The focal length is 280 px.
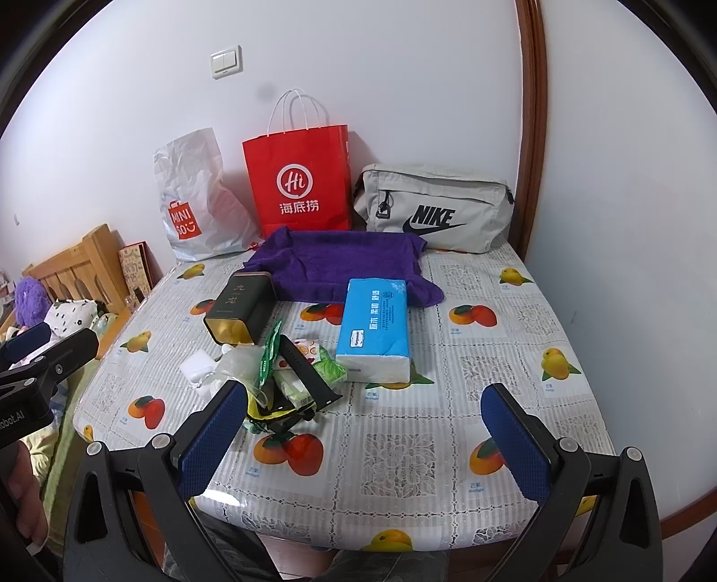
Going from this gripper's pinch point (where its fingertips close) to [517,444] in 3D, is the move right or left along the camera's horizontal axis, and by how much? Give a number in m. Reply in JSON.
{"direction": "right", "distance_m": 0.050}

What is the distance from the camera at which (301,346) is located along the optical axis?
342mm

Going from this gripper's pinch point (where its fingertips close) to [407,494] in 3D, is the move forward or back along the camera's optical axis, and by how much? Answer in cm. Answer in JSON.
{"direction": "forward", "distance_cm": 10.0}

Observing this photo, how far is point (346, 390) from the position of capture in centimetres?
33.8

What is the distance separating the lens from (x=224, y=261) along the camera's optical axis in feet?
2.02

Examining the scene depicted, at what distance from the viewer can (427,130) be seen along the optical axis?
59.1 cm

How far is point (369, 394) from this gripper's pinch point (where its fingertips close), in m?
0.22

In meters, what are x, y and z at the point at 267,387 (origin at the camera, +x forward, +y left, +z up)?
(0.306, 0.116, -0.100)

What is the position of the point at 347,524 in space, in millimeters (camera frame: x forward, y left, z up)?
(208, 17, -218)

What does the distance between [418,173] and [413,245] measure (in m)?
0.16

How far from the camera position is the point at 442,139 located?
604 mm

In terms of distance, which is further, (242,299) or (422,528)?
(242,299)

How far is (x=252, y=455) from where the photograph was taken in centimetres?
26.7

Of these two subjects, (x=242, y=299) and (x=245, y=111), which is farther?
(x=245, y=111)

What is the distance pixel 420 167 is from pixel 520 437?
62.3 cm

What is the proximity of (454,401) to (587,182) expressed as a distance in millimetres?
541

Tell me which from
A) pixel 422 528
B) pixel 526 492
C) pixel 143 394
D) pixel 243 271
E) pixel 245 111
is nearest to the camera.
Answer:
pixel 526 492

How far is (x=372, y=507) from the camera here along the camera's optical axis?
22.1cm

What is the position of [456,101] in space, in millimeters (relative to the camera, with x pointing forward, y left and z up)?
(535, -235, 517)

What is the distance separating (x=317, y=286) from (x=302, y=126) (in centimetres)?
45.0

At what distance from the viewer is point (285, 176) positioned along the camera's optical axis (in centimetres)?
56.1

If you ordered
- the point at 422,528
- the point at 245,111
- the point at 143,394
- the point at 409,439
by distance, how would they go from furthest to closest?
1. the point at 245,111
2. the point at 143,394
3. the point at 409,439
4. the point at 422,528

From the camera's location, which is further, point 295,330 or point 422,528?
point 295,330

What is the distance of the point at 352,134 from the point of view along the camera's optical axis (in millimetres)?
603

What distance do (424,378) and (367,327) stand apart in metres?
0.10

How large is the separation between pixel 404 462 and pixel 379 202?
0.52 metres

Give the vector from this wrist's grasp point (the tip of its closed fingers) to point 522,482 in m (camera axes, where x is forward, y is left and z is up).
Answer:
(-0.065, -0.050, -0.021)
